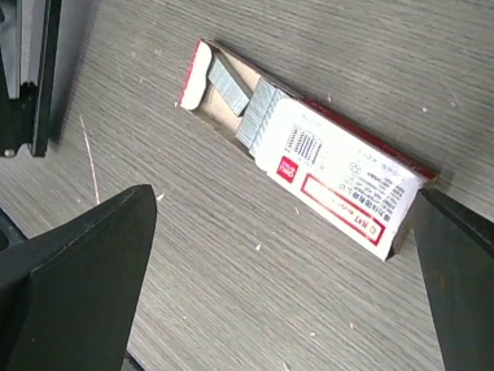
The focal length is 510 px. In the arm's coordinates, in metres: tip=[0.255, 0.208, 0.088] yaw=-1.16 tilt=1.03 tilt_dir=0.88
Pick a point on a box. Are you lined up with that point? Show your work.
Box: pixel (362, 183)
Spot straight below the gripper: (384, 181)
Error right in the image ≈ -0.009 m
Error up in the image ≈ -0.001 m
Image right, in the arm's axes = (cos(yaw), sin(yaw)) = (cos(-1.16), sin(-1.16)) = (0.399, -0.917)
Image up, in the arm's axes = (-sin(yaw), cos(yaw)) = (0.917, 0.399)
Move = error right * image right + error up * image up = -0.009 * (0.399, -0.917) + (-0.001) * (0.917, 0.399) = (-0.005, 0.008) m
Target = tip + move = (0.255, 0.208) + (-0.005, 0.008) = (0.250, 0.216) m
Distance to move = sqrt((-0.005)^2 + 0.008^2) = 0.009 m
Lined up (within 0.02 m)? 0.009 < 0.02, so yes
